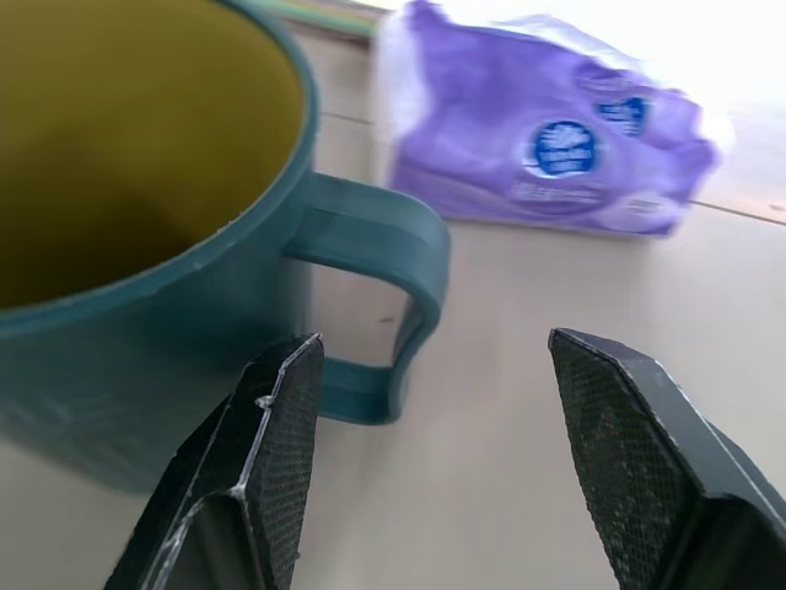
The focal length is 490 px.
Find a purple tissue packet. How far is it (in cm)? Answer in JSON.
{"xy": [553, 137], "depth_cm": 17.3}
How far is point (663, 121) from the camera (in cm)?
17.4
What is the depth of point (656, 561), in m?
0.062
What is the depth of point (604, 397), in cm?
7.5
